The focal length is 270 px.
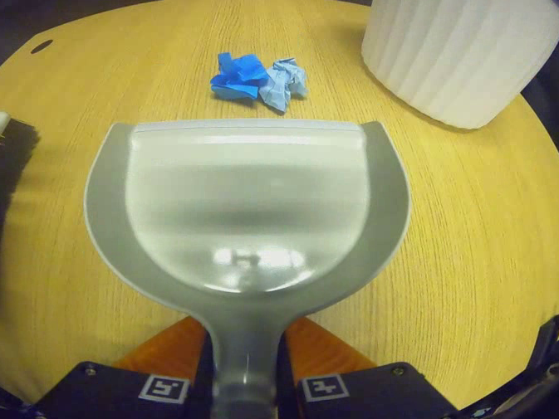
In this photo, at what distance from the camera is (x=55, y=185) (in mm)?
160

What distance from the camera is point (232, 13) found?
28.6 centimetres

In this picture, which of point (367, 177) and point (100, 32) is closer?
point (367, 177)

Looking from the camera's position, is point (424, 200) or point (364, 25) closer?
point (424, 200)

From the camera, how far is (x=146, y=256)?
0.486 feet

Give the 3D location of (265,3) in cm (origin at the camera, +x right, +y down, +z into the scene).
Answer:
(-0.8, -38.2, 31.1)

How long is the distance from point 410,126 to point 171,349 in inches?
10.86

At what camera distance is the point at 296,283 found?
15.6 cm

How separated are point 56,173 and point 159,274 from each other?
0.465ft

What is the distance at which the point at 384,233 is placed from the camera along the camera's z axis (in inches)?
5.99

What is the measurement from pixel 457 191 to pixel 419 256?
0.290 feet

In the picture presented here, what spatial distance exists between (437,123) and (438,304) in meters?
0.206

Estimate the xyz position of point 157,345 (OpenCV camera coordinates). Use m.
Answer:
(-0.051, 0.070, 0.094)

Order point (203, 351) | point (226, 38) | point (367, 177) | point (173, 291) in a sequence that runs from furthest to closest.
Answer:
point (226, 38)
point (367, 177)
point (173, 291)
point (203, 351)

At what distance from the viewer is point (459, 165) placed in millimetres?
221

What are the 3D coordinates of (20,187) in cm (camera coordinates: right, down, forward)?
(-23.0, -1.9, 15.2)

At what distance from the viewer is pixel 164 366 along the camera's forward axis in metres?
0.080

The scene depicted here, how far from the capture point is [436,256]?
180 millimetres

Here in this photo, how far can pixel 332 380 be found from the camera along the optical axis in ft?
0.234

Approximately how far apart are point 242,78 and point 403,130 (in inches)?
6.23

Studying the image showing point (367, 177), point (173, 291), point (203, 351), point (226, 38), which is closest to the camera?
point (203, 351)

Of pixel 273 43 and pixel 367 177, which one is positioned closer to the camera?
pixel 367 177

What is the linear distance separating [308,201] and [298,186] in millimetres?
13
